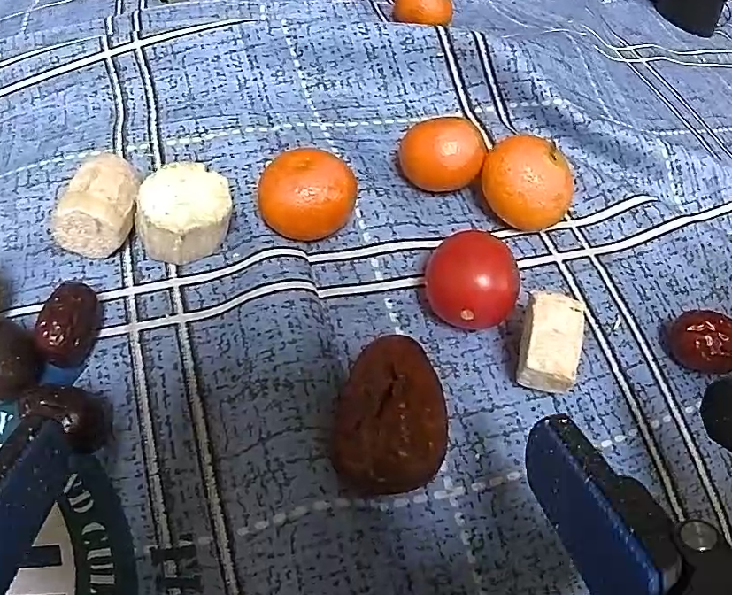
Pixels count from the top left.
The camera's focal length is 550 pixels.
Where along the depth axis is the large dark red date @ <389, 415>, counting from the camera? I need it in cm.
It's 13.2 cm away.
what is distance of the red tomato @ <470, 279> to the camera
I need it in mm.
Close to 159 mm.
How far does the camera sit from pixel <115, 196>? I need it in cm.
16.7 cm.
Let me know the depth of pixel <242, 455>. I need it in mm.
Around 143 mm.
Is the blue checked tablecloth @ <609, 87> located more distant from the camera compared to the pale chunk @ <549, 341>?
yes
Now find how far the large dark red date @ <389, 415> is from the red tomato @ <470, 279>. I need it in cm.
I get 5.0 cm.
